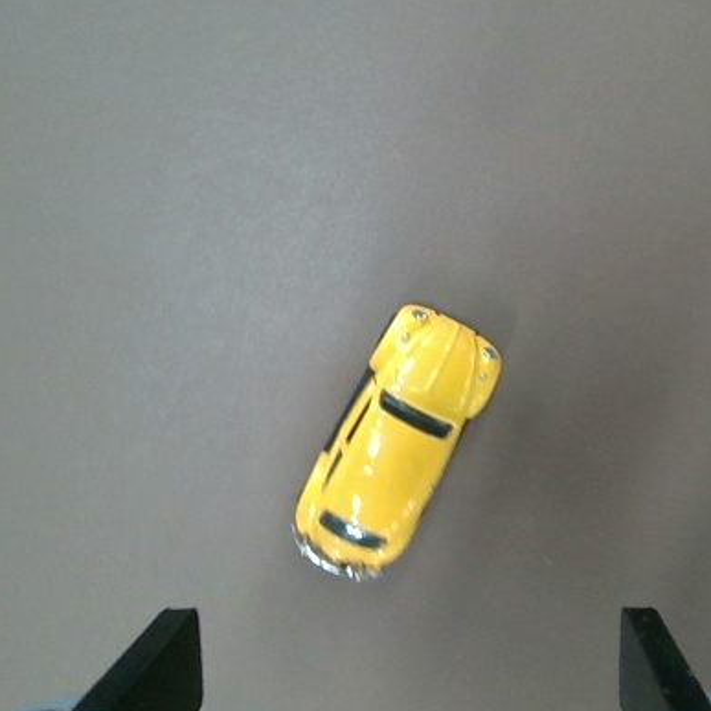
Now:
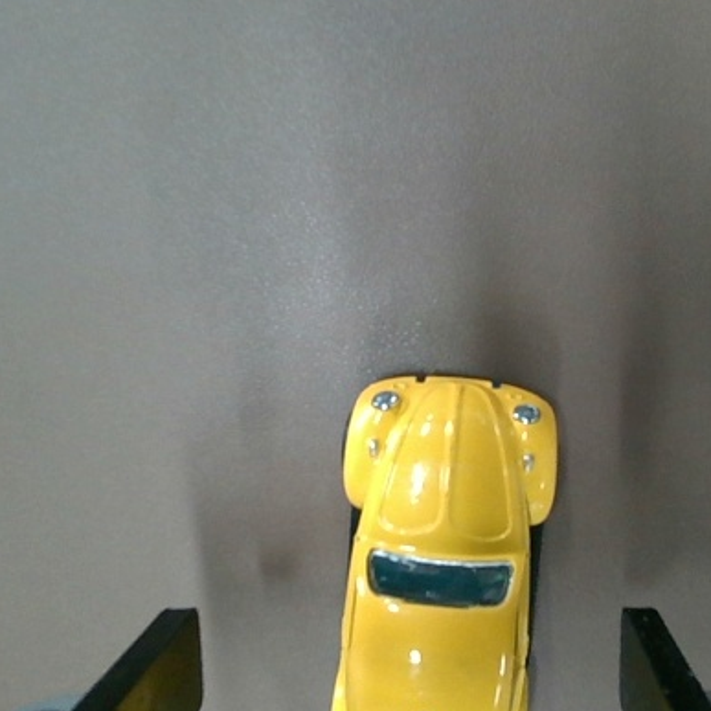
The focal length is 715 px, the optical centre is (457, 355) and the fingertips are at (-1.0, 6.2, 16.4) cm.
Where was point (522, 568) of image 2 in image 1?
[457, 430]
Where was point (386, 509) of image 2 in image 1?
[399, 372]
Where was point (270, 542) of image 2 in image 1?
[300, 378]
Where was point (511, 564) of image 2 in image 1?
[453, 425]
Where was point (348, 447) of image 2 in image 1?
[387, 333]
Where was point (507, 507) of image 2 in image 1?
[462, 397]
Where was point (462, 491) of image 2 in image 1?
[442, 379]
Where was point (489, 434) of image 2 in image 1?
[467, 356]
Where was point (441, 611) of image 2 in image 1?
[413, 430]
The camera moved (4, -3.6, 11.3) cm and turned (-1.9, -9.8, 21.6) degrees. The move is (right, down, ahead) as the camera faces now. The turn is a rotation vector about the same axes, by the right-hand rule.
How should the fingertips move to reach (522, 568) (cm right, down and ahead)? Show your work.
Match in image 1: (457, 430)
Lens distortion: small
Corrected for the turn = (457, 430) rotated by (1.9, 9.8, -21.6) degrees = (601, 379)
Disparity in y = 379 - 568 = -189 px
Pixels from centre = 379 - 355 = 24 px
Depth = (focal length * move down - pixels from centre * move ahead) / disparity = (715 * (-3.6) - 24 * 11.3) / (-189) = (-2574 - 271.2) / (-189) = -2845.2 / (-189) = 15.1 cm
Right of the camera = (x - centre x) * depth / focal length = (522 - 457) * 15.1 / 715 = 1.4 cm
Down from the camera = (y - centre y) * depth / focal length = (568 - 355) * 15.1 / 715 = 4.5 cm
Offset = (right, down, depth) - fingertips = (1.4, 4.5, 15.1) - (-1.0, 6.2, 16.4) = (2.4, -1.7, -1.3) cm
Between the fingers? maybe
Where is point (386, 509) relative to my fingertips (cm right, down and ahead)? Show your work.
Match in image 1: (399, 372)
Lens distortion: small
Corrected for the turn = (399, 372) rotated by (1.9, 9.8, -21.6) degrees = (525, 346)
Disparity in y = 346 - 509 = -163 px
Pixels from centre = 346 - 355 = -9 px
Depth = (focal length * move down - pixels from centre * move ahead) / disparity = (715 * (-3.6) - (-9) * 11.3) / (-163) = (-2574 - (-101.7)) / (-163) = -2472.3 / (-163) = 15.2 cm
Right of the camera = (x - centre x) * depth / focal length = (386 - 457) * 15.2 / 715 = -1.5 cm
Down from the camera = (y - centre y) * depth / focal length = (509 - 355) * 15.2 / 715 = 3.3 cm
Offset = (right, down, depth) - fingertips = (-1.5, 3.3, 15.2) - (-1.0, 6.2, 16.4) = (-0.5, -2.9, -1.2) cm
Between the fingers? no
